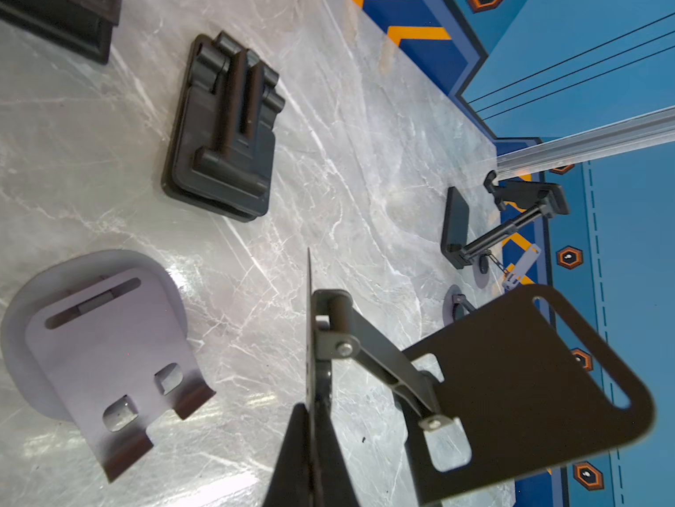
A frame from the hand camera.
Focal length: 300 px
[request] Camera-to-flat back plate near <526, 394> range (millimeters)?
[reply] 106 millimeters
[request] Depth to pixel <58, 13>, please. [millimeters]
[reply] 132 millimeters
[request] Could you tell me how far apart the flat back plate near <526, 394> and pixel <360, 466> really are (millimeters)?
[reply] 255 millimeters
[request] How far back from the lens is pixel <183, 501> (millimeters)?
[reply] 181 millimeters
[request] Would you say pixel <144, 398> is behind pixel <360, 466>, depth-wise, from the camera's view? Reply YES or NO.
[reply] NO
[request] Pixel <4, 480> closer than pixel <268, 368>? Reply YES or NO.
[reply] YES
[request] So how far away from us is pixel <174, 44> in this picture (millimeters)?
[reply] 194 millimeters
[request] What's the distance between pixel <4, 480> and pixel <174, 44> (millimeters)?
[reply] 247 millimeters
